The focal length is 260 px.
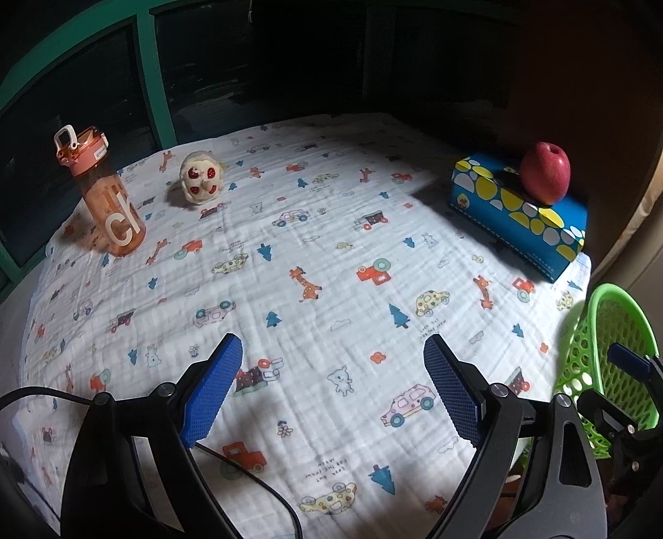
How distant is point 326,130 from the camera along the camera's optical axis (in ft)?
1.92

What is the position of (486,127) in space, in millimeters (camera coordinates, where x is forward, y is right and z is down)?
(479, 377, -346)

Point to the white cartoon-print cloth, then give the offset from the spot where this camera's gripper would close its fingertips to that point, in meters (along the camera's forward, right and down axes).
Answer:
[332, 257], offset (0.182, -0.002, -0.047)

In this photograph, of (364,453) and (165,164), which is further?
(165,164)

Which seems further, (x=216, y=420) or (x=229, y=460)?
(x=216, y=420)

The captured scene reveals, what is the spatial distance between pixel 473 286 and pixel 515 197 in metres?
0.14

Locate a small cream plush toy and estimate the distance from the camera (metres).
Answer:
[200, 177], 0.346 metres

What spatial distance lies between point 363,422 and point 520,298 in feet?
0.79

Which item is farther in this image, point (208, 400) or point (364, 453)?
point (364, 453)

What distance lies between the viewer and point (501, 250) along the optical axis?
31.9 cm

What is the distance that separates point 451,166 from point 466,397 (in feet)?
1.75

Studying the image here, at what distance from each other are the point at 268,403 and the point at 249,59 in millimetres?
660

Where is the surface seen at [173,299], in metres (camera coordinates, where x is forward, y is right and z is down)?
(0.268, -0.197, 0.039)

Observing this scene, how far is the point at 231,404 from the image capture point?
196mm

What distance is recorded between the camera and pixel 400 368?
0.22 metres

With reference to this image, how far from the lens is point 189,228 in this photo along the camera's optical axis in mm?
352

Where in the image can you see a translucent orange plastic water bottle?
(102, 195)

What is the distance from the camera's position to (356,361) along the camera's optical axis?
0.23 metres

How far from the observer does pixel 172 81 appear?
1.163 feet

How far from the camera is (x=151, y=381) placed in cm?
19.9
